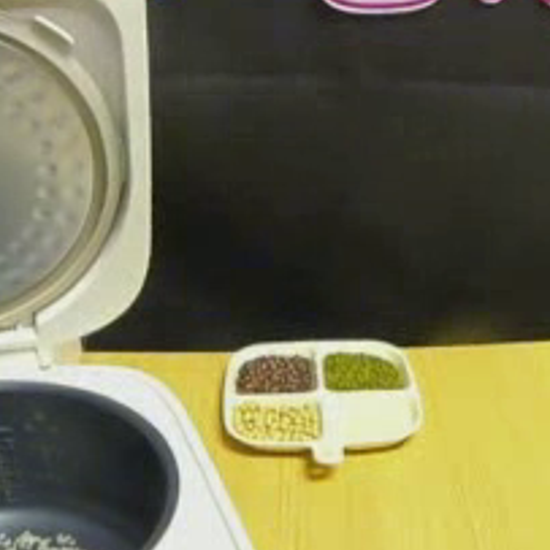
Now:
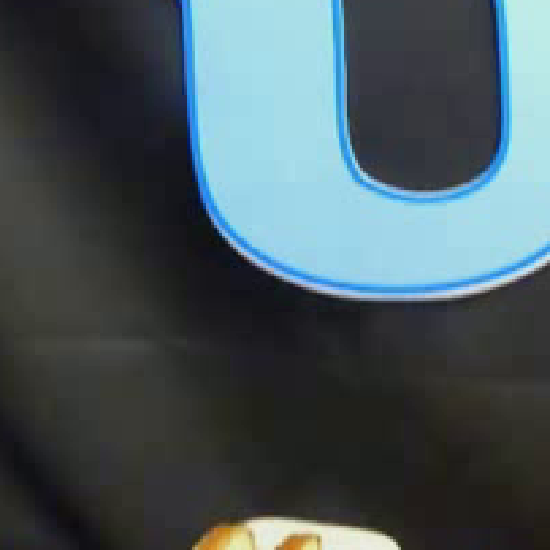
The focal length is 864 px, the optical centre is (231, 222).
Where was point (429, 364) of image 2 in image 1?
hidden
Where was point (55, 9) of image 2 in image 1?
out of view
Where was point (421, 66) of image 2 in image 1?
out of view
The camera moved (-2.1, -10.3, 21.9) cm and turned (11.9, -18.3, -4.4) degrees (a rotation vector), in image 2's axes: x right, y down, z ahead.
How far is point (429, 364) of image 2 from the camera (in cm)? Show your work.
In image 1: hidden, so can't triangulate
Estimated depth: about 56.6 cm
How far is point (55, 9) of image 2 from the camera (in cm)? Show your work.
In image 1: out of view, so can't triangulate
Estimated depth: about 60.8 cm
